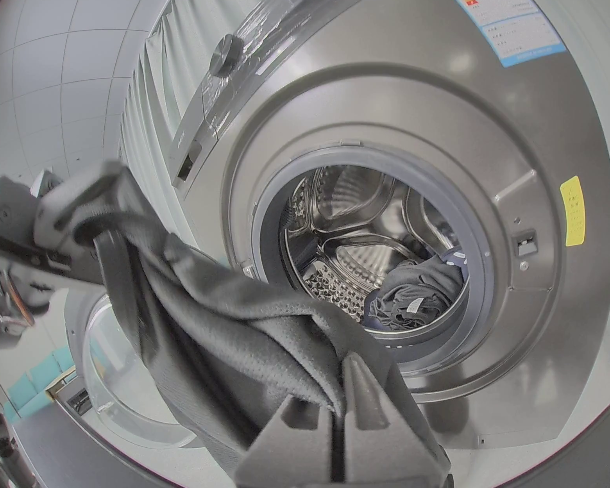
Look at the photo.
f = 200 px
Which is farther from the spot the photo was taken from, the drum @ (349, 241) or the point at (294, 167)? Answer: the drum @ (349, 241)
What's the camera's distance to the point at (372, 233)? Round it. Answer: 49 centimeters
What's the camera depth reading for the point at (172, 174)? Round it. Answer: 38 centimeters
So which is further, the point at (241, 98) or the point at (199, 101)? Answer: the point at (199, 101)
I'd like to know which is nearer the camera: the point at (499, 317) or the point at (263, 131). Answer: the point at (499, 317)
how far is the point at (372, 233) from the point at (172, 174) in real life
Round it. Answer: 48 centimeters
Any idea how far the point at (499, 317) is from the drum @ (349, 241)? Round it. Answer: 44 centimeters
